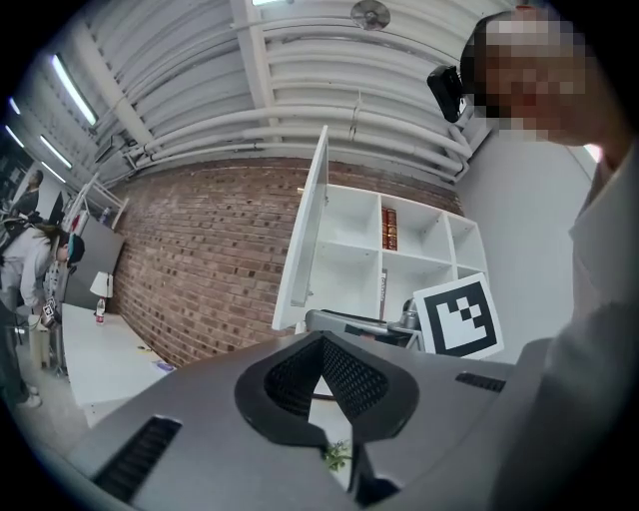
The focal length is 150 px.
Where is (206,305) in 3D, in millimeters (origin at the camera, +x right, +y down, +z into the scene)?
(-730, 317, 813)

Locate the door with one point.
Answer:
[305, 251]

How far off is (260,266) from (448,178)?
5.654ft

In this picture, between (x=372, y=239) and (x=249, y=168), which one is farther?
(x=249, y=168)

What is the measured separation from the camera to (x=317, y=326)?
15.6 centimetres

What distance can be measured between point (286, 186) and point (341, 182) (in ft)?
1.469

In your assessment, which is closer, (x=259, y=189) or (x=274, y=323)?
(x=274, y=323)

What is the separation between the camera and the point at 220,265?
90.1 cm

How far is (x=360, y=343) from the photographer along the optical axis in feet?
0.294

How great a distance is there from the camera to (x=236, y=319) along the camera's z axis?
79.6 centimetres

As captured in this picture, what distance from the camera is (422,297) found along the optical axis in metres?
0.101

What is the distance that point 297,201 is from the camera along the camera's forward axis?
1073 mm

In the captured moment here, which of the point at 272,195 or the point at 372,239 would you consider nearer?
the point at 372,239

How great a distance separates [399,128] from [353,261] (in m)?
1.001

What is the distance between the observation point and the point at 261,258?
0.923 meters

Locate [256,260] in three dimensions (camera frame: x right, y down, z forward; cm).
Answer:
(-40.4, 2.7, 91.7)

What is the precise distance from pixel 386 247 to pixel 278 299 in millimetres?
593

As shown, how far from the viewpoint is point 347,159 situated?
1.207m
